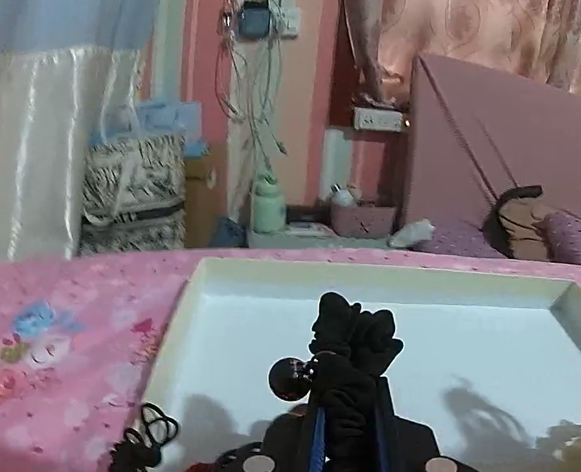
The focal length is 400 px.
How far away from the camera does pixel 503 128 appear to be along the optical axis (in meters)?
1.082

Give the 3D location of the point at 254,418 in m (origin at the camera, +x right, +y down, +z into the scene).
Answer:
(-0.022, 0.100, 0.206)

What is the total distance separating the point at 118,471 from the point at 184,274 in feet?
0.726

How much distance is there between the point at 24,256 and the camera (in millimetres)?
564

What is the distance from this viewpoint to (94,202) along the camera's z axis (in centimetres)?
71.5

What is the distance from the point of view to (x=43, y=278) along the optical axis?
0.317 m

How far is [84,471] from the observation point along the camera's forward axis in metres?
0.162

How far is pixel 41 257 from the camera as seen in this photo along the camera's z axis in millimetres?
581

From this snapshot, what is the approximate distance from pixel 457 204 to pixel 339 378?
1139mm

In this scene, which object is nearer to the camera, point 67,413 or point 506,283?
point 67,413

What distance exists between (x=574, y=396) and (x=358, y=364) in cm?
21.6

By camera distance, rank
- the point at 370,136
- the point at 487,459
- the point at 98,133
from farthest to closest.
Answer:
the point at 370,136, the point at 98,133, the point at 487,459

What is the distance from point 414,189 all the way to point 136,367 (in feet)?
3.294

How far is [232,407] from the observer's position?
0.212m

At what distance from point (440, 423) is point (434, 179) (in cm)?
99.6

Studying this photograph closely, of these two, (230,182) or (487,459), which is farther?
(230,182)

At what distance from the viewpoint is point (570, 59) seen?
1.059 m

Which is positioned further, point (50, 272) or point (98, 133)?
point (98, 133)

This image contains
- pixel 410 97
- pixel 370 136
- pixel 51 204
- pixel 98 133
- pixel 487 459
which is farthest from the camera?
pixel 370 136

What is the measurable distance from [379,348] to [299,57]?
43.68 inches

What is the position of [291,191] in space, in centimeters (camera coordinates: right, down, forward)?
(0.3, -13.5, 123.1)

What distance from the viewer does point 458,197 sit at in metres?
1.121

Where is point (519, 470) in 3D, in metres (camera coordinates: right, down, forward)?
(0.123, 0.126, 0.165)
